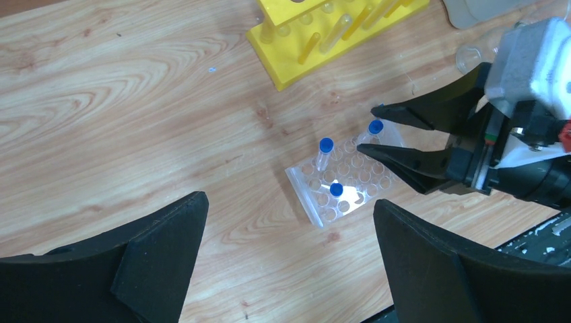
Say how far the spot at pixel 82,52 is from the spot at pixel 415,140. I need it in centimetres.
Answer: ~40.5cm
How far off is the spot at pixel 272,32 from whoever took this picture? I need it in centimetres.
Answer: Close to 31.3cm.
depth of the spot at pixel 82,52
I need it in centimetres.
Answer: I'd estimate 31.0cm.
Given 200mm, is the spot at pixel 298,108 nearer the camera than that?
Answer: nope
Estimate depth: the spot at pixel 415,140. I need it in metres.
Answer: That's 0.381m.
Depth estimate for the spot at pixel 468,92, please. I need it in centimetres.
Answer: 20.7cm from the camera.
